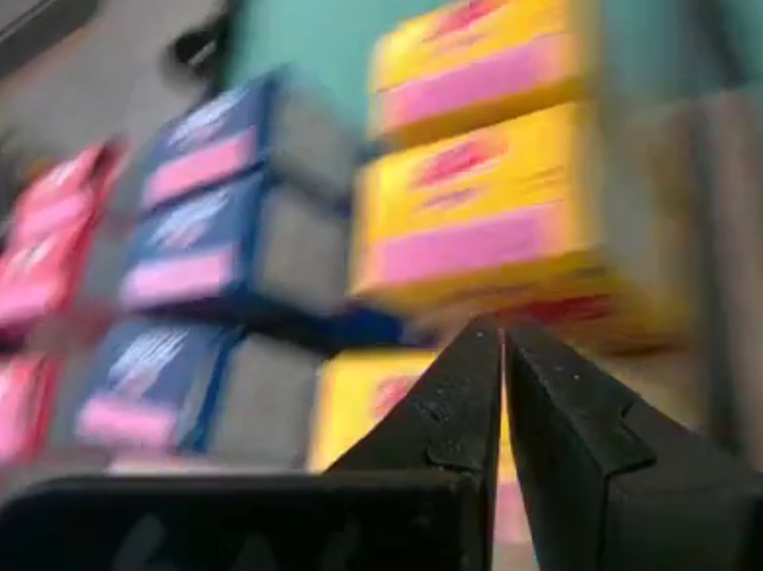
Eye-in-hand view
The blue box seen at (239, 249) is approximately 4.8 cm in width.
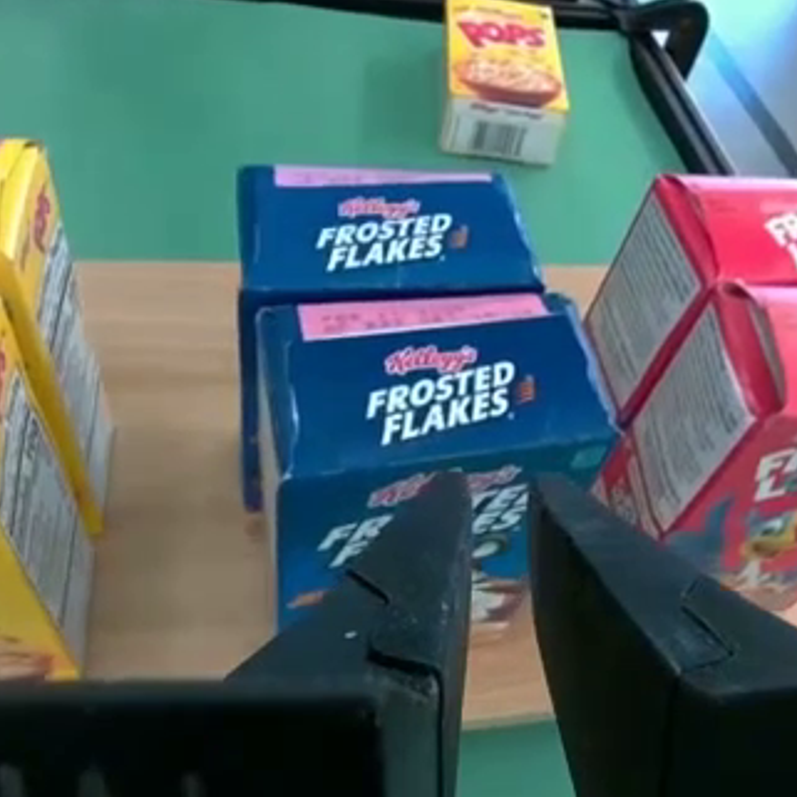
The yellow box seen at (505, 120) is approximately 7.1 cm in width.
